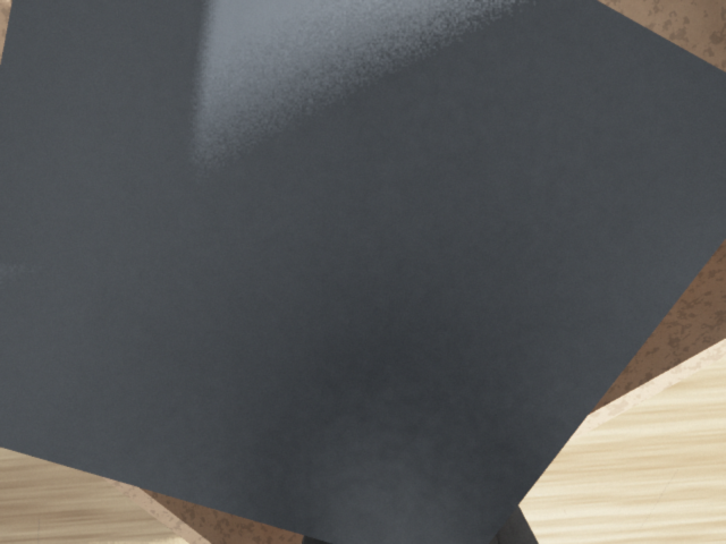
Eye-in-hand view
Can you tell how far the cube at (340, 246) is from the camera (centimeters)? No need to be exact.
approx. 5 centimeters
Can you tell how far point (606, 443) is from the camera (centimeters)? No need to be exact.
approx. 15 centimeters
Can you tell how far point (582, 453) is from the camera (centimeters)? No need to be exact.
approx. 15 centimeters
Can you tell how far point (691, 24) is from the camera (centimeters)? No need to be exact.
approx. 10 centimeters
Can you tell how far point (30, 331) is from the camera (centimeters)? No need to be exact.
approx. 5 centimeters
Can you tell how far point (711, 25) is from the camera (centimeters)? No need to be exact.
approx. 10 centimeters
